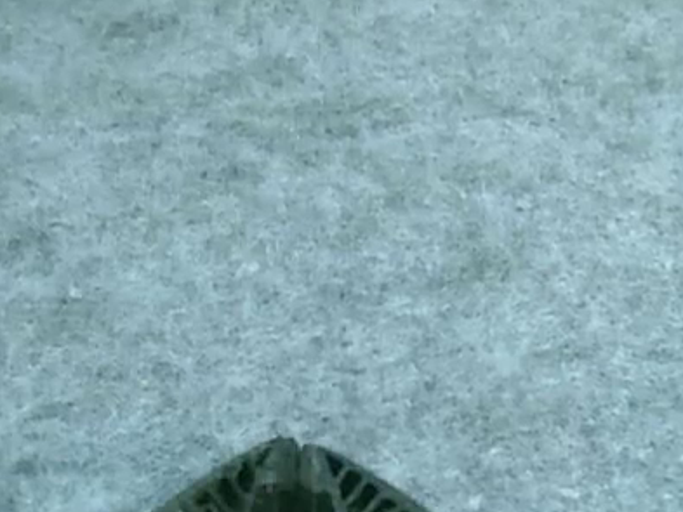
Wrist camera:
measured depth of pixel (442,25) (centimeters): 20
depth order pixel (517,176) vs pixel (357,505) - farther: pixel (517,176)
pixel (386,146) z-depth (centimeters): 19
